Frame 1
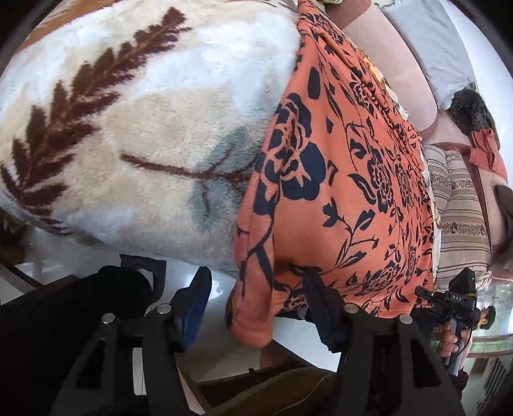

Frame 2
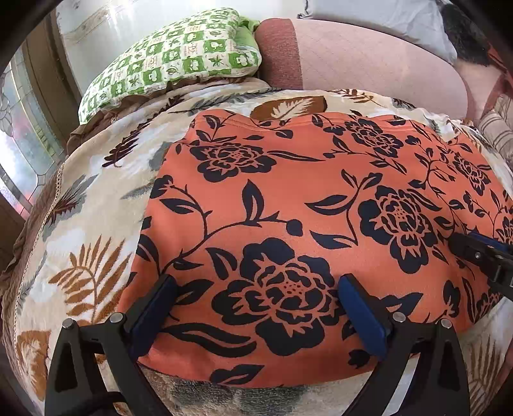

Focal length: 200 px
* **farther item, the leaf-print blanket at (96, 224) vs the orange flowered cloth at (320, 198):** The leaf-print blanket.
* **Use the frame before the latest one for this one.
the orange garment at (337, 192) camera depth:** 12 cm.
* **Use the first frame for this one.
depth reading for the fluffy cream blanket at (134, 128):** 7 cm.
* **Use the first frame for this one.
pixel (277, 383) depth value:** 28 cm.
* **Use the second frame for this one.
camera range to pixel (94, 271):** 13 cm.
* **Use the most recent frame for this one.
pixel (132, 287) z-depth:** 9 cm.
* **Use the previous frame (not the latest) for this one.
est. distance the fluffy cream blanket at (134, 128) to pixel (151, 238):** 6 cm.
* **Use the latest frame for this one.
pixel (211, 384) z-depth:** 7 cm.
